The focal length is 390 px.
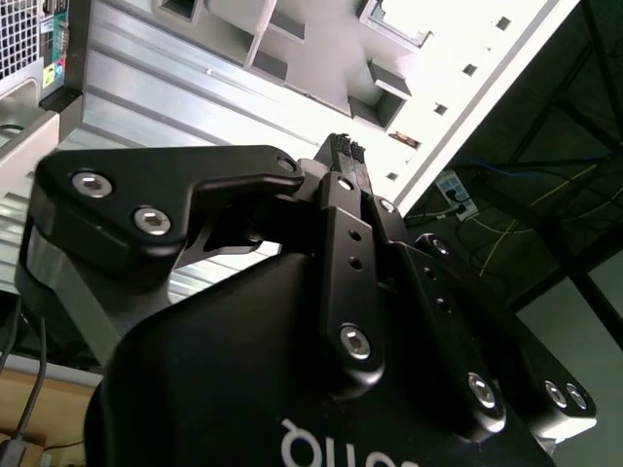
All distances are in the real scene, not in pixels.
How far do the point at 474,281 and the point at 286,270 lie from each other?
6.6cm

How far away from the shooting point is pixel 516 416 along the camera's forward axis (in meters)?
0.09

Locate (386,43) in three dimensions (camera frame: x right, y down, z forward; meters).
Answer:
(0.062, -0.152, 0.308)

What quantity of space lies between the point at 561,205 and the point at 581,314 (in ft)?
1.52

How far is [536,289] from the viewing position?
1.68 metres

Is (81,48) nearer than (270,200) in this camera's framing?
No

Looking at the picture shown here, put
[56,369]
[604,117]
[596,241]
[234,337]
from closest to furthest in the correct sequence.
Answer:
[234,337], [56,369], [604,117], [596,241]

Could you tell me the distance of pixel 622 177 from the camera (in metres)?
1.33

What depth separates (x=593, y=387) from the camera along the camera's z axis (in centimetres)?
140.3

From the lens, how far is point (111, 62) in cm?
32.1

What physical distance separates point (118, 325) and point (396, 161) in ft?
1.16

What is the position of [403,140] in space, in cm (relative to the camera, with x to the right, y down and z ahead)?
(9.2, -8.9, 37.6)

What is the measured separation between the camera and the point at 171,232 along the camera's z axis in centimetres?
7.6

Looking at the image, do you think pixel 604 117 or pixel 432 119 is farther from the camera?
pixel 604 117

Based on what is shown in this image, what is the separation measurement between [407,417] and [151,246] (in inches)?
2.27

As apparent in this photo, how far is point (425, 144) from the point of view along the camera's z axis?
0.37m

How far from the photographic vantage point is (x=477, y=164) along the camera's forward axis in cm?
129.3

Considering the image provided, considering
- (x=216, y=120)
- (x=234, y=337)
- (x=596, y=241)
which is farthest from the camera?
(x=596, y=241)

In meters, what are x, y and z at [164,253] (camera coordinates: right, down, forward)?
(-0.027, 0.004, 0.073)

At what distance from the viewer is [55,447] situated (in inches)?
44.82

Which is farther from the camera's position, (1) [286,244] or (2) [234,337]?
(1) [286,244]

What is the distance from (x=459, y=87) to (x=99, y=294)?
34.7 centimetres

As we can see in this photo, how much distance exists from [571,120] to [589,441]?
3.720ft
